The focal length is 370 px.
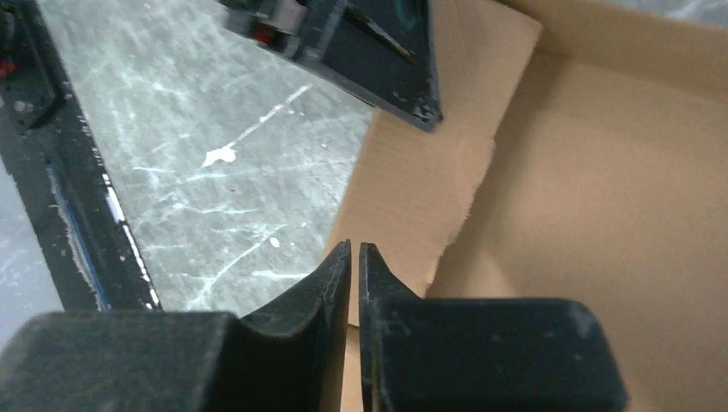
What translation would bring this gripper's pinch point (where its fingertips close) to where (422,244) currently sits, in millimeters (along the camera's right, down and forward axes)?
(32, 1, 39)

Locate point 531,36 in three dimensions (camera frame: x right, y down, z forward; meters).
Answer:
(0.078, -0.081, 0.178)

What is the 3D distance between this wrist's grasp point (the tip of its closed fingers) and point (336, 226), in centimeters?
4.3

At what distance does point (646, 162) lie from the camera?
19.6cm

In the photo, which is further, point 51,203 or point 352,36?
point 51,203

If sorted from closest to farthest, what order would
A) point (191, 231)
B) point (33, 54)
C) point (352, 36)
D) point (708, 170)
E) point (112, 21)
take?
point (352, 36)
point (708, 170)
point (191, 231)
point (112, 21)
point (33, 54)

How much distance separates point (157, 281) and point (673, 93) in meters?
0.390

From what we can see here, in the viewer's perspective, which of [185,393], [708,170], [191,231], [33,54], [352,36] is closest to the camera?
[185,393]

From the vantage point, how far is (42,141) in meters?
0.368

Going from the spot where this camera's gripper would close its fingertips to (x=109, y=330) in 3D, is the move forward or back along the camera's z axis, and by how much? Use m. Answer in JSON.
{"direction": "back", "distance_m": 0.117}

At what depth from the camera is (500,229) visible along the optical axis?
0.223 m

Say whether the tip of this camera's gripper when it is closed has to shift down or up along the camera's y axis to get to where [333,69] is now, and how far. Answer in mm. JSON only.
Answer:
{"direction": "up", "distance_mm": 67}

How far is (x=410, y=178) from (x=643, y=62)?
12.6 centimetres

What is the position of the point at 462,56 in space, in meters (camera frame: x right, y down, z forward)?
(0.043, -0.070, 0.176)

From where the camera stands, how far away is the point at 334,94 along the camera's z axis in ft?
0.847

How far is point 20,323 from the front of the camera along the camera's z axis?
392 millimetres

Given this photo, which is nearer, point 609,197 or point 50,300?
point 609,197

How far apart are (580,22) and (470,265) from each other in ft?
0.459

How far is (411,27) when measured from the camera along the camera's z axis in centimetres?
14.9

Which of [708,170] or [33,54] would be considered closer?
[708,170]

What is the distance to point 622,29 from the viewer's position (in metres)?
0.160

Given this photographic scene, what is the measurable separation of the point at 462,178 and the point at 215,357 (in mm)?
167

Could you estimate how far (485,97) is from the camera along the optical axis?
0.180 metres

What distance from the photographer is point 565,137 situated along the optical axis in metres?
0.209

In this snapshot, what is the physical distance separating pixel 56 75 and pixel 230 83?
21.2 cm

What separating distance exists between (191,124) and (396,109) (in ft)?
0.702

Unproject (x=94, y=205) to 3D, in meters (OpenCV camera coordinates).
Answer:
(-0.261, 0.001, 0.348)
